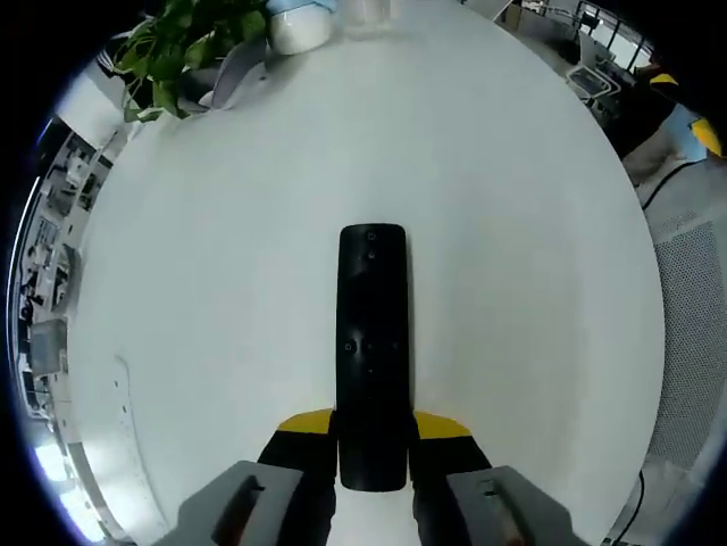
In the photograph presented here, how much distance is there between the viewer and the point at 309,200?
158 millimetres

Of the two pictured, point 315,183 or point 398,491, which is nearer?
point 398,491

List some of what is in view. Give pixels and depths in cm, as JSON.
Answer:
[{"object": "remote control", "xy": [372, 341], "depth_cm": 11.2}, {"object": "white table", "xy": [511, 228], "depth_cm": 14.1}]

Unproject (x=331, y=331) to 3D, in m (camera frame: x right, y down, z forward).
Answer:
(-0.026, 0.023, 0.139)

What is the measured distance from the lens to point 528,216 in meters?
0.14

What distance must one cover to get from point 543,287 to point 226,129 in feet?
1.17

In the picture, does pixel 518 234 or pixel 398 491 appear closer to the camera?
pixel 398 491

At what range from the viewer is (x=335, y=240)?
5.90 inches

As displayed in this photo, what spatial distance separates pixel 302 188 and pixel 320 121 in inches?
3.25

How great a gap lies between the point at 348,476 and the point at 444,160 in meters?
0.21

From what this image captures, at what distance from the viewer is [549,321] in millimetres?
126

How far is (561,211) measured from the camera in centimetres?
13.9

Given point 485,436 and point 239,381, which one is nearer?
point 485,436

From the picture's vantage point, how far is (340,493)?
0.381 feet

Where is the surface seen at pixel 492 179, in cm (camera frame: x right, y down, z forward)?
(8.7, -8.4, 14.9)

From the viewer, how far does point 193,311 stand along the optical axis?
152 millimetres

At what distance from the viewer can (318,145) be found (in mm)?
170

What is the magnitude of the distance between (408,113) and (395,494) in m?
0.30
